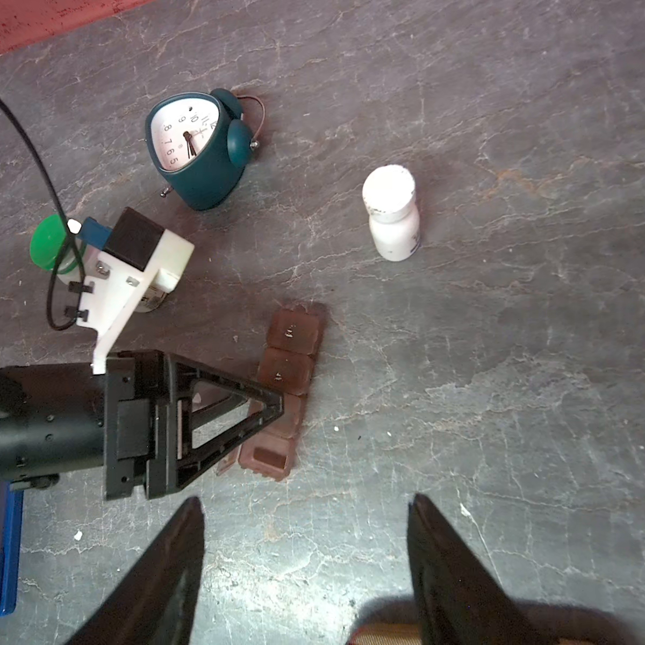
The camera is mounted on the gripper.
The distance separating the blue-green clock from the fingertips is 0.310 meters.
In the tool frame, the green lid is offset from the fingertips by 0.180 meters left, 0.017 meters up and 0.202 meters forward.
In the wrist camera view, aligning the jaws with the small white bottle takes a move of 0.057 meters right and 0.045 meters up.
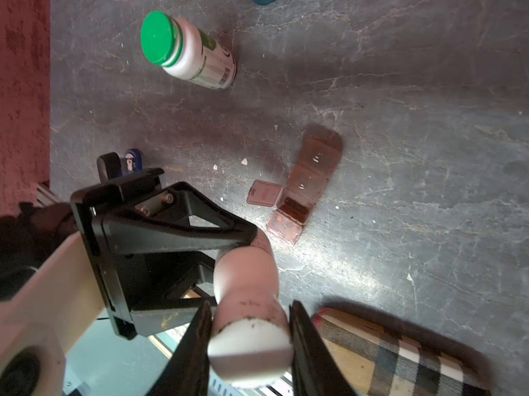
The distance separating the white bottle at [179, 47] from the fingertips is 0.216 meters.
In the tool frame, the green cap is offset from the fingertips by 0.075 meters left, 0.110 meters up and 0.179 meters forward.
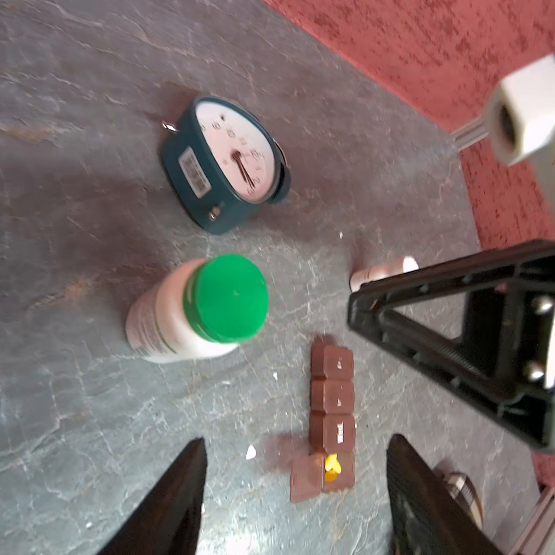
The distance separating the green lid from the fingertips is 0.075 meters.
In the tool frame, the white bottle at [203, 311] is offset from the fingertips by 0.040 meters left, 0.013 meters up and 0.056 meters forward.
